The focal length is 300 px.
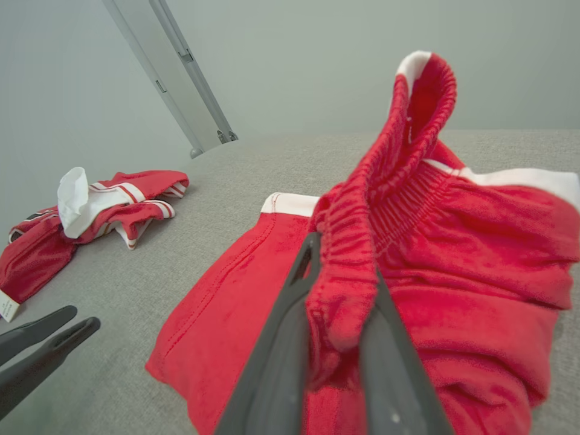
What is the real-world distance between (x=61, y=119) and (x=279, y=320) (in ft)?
2.924

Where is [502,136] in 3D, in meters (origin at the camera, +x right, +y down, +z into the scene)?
(0.201, -0.077, 0.260)

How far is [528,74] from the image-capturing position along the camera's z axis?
432 mm

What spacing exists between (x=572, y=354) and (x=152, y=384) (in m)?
0.228

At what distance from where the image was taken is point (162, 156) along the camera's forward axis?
3.052ft

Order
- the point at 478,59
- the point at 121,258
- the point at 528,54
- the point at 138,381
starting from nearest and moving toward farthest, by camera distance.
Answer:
the point at 138,381 < the point at 121,258 < the point at 528,54 < the point at 478,59

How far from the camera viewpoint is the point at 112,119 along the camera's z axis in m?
0.820

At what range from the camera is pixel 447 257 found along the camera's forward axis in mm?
111

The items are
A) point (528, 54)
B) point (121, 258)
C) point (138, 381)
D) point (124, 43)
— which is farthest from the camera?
point (124, 43)

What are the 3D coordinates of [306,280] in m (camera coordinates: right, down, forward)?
(0.005, 0.017, 0.082)

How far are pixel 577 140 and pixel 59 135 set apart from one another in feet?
3.104

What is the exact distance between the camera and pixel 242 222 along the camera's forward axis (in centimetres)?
29.4

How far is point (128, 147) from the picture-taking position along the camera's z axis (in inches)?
33.85

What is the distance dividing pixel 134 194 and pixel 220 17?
1.982 ft

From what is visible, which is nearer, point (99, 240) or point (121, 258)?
point (121, 258)

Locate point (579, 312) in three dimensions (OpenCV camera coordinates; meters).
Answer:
(0.133, 0.044, 0.121)

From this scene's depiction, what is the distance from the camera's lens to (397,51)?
0.539m

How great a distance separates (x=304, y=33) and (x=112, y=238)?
0.550 metres

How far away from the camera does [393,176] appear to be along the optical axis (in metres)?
0.111

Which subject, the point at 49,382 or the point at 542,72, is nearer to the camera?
the point at 49,382

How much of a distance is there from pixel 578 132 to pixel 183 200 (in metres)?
0.425

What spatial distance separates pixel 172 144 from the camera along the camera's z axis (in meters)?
0.948

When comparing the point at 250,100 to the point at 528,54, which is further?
the point at 250,100
